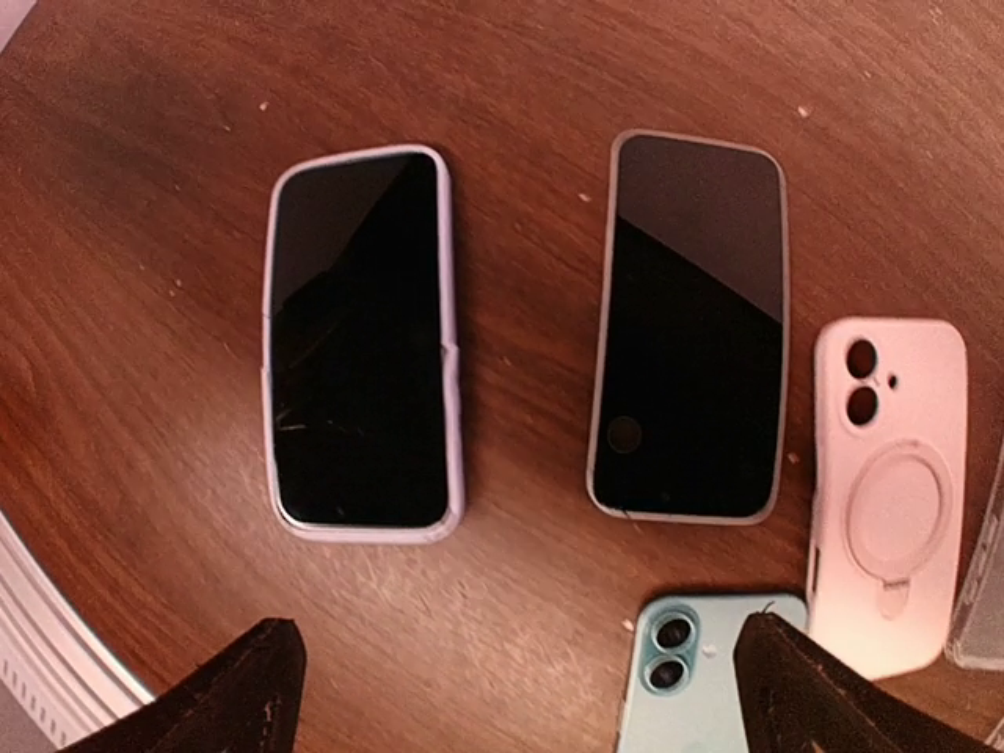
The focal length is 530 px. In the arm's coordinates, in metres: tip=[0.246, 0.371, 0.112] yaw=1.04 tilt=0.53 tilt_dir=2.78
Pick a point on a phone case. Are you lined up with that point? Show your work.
Phone case: pixel (890, 474)
Spot straight below the gripper: (543, 549)
Error right in the image ≈ 0.140 m
Error up in the image ≈ 0.021 m
Image right, in the arm's axes = (cos(yaw), sin(yaw)) = (cos(1.04), sin(1.04)) = (0.506, 0.862)
Image up, in the arm's axes = (-sin(yaw), cos(yaw)) = (-0.862, 0.506)
Move = error right × image right + error up × image up = 0.140 × (0.506, 0.862) + 0.021 × (-0.862, 0.506) = (0.053, 0.131) m
Goal = tip + move = (0.246, 0.371) + (0.053, 0.131) = (0.299, 0.502) m
Length of the move = √(0.053² + 0.131²) = 0.141 m
Lined up (within 0.02 m)? 0.141 ≥ 0.02, so no
